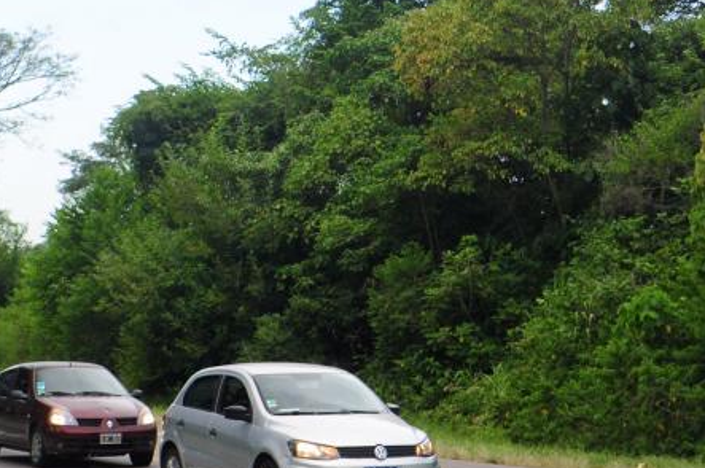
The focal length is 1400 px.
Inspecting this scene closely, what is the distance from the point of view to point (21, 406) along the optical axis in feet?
75.3

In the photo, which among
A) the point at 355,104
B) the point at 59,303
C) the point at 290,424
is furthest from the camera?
the point at 59,303

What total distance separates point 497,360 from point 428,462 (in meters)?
23.5

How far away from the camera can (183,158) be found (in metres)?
54.6

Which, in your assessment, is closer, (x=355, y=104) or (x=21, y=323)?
(x=355, y=104)

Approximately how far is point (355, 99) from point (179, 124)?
18066 millimetres

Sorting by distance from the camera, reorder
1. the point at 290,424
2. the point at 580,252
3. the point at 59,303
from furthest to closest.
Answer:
the point at 59,303
the point at 580,252
the point at 290,424

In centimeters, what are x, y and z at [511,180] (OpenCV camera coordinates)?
(456, -153, 3978)

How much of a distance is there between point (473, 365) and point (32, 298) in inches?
1052

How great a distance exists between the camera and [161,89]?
63.0 meters

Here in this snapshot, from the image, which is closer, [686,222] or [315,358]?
[686,222]

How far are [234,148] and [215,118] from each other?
7525 millimetres

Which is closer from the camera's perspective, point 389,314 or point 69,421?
point 69,421

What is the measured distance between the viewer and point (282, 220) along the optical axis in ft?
150

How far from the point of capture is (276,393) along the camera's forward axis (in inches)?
616

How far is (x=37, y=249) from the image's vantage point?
7086cm

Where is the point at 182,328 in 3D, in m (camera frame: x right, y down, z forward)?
(-5.78, 3.22, 47.94)

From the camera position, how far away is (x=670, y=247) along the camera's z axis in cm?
3326

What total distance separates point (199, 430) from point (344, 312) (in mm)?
27328

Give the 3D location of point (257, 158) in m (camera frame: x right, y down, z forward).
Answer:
(-3.28, -2.61, 48.44)

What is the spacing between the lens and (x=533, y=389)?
33381 millimetres

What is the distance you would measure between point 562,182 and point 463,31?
5732 millimetres

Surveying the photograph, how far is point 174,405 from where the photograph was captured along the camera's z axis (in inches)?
694
